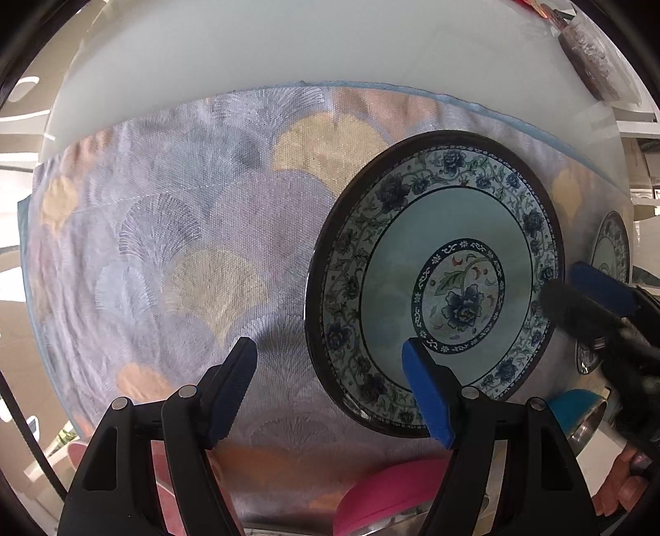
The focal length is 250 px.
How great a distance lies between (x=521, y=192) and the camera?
0.12 meters

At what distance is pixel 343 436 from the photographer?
14.6cm

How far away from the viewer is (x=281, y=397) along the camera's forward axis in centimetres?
13.7

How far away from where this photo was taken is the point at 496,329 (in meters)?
0.14

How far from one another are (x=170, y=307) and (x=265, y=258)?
6.1 centimetres

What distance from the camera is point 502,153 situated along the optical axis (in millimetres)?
106

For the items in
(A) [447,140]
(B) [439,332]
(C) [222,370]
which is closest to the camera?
(C) [222,370]

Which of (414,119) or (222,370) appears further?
(414,119)

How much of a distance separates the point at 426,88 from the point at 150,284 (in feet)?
0.65

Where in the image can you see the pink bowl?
[387, 499]

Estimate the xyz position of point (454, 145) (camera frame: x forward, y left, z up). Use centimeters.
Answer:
(10.6, -6.7, 6.7)

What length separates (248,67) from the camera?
0.10m

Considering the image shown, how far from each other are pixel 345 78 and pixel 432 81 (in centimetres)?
5.7

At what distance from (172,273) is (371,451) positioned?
17.1 cm

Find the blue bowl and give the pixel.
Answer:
(573, 405)

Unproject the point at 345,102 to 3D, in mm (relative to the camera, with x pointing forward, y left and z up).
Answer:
(114, -12, 94)

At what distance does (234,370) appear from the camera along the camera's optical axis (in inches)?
3.35

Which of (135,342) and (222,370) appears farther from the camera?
(135,342)

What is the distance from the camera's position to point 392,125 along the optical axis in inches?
4.68
